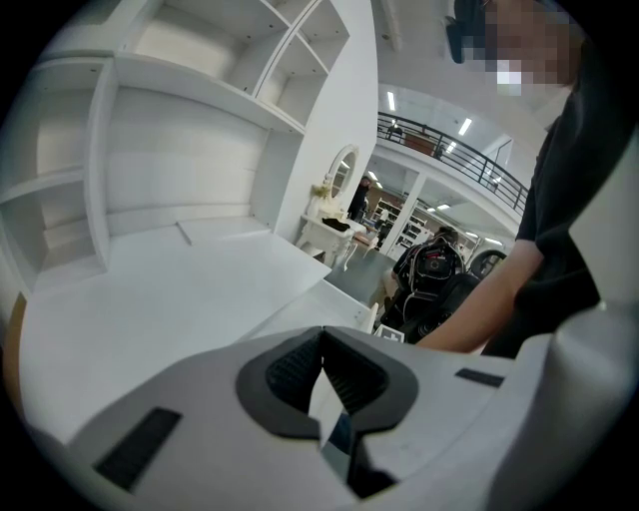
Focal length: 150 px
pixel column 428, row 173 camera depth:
293 cm.
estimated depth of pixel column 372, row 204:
452 cm.
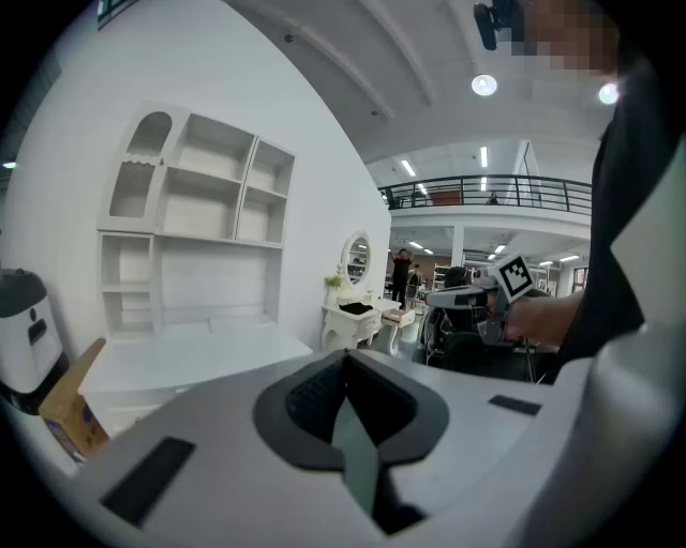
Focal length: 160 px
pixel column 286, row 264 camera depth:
119 cm.
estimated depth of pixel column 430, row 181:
368 cm.
